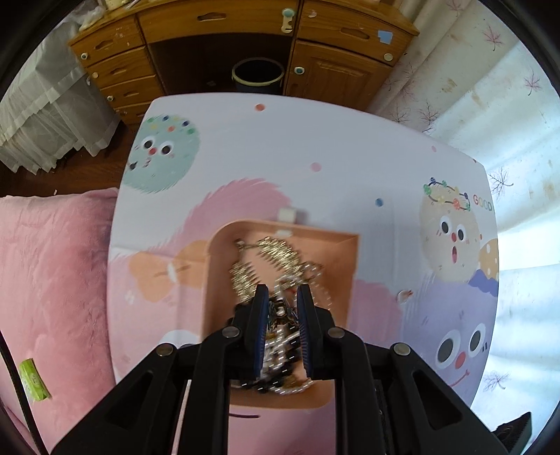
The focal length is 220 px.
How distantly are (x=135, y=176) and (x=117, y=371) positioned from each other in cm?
26.2

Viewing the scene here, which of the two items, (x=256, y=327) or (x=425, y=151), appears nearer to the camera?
(x=256, y=327)

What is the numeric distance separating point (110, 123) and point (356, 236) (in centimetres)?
129.3

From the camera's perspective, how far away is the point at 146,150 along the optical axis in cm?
23.0

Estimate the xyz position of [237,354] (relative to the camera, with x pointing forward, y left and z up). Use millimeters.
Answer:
(73, 16, -45)

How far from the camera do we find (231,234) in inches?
7.88

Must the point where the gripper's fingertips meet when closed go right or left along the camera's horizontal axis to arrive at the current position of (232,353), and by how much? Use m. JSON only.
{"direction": "left", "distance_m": 0.018}

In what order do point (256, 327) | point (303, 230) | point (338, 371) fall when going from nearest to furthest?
point (338, 371) → point (256, 327) → point (303, 230)

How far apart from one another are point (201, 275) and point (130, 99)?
0.992m

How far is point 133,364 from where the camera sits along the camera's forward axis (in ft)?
0.619

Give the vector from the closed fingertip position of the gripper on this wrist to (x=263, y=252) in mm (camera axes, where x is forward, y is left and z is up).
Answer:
(92, 15, 19)

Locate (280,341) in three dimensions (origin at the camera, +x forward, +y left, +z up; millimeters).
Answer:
(189, -2, -99)

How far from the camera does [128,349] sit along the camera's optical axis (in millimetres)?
191

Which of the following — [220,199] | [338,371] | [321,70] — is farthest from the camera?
[321,70]

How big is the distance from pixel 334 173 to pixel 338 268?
4.49 inches

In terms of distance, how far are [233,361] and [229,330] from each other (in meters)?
0.014

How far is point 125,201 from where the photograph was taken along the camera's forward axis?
21.8cm

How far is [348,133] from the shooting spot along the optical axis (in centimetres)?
26.1

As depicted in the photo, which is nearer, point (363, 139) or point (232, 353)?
point (232, 353)

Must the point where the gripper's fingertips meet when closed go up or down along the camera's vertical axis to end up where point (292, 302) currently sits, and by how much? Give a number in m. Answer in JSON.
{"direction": "down", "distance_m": 0.029}

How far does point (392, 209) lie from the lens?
0.250 metres

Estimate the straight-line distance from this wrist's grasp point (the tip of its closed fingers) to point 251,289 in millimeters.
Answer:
92

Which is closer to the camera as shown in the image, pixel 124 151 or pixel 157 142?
pixel 157 142

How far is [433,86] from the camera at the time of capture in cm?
34.5

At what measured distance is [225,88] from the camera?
3.333 feet

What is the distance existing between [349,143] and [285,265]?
18.1cm

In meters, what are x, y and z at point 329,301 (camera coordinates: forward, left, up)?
(0.222, -0.054, -0.069)
